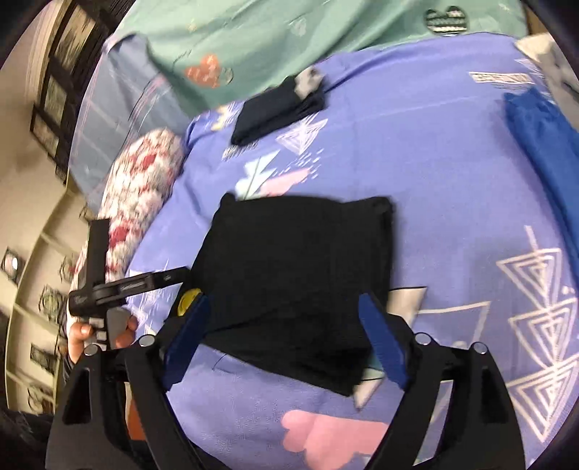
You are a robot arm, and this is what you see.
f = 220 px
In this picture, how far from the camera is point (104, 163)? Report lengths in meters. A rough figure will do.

About 0.96 m.

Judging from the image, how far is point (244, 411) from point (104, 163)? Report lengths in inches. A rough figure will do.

About 58 in.

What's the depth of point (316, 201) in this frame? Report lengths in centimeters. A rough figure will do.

About 26 cm.

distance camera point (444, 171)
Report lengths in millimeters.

About 206 mm.

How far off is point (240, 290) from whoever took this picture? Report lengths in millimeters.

About 241 mm.

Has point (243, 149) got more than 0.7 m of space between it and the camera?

No.

